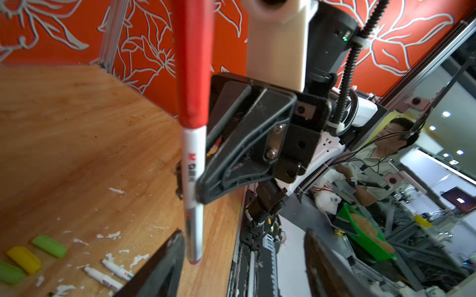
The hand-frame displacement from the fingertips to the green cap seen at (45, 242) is 11.0 inches to the left, 5.5 inches down and 3.8 inches forward.
